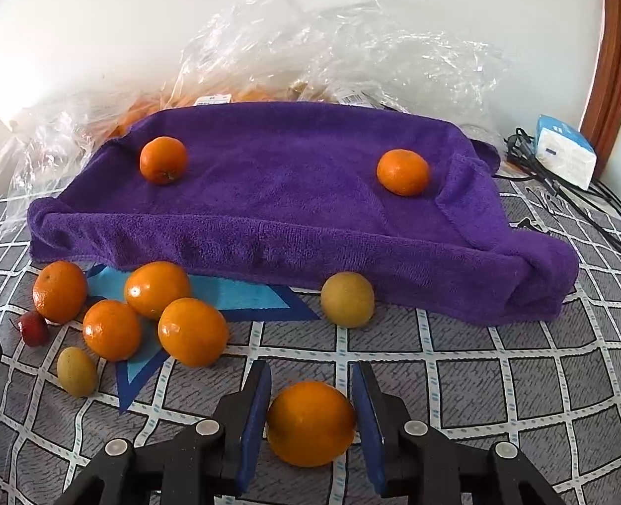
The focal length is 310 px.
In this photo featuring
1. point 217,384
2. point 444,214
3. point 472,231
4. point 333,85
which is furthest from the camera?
point 333,85

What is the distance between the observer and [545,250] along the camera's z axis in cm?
13.3

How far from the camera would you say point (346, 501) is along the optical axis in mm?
88

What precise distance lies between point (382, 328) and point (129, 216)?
15.5 cm

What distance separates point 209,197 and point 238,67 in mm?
243

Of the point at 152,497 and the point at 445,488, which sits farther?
the point at 152,497

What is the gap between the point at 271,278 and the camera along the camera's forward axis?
164mm

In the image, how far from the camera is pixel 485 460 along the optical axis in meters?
0.06

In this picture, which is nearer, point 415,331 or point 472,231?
point 415,331

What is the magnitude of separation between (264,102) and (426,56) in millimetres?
208

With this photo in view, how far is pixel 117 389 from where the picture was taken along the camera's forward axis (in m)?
0.12

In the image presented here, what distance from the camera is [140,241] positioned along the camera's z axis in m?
0.16

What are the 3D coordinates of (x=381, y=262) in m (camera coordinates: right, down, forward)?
(0.034, 0.005, 0.144)

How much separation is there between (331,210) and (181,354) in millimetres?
134

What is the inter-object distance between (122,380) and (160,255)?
0.07 meters

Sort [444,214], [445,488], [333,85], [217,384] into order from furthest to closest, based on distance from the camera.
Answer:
[333,85], [444,214], [217,384], [445,488]

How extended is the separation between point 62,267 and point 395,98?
34.9cm

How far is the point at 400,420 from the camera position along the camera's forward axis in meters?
0.07

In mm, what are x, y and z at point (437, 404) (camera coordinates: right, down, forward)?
(57, 66, 116)

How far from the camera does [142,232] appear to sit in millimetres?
157

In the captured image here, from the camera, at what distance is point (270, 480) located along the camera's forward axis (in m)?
0.09

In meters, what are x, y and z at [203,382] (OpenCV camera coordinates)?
(-0.050, 0.059, 0.126)

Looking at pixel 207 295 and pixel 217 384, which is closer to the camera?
pixel 217 384
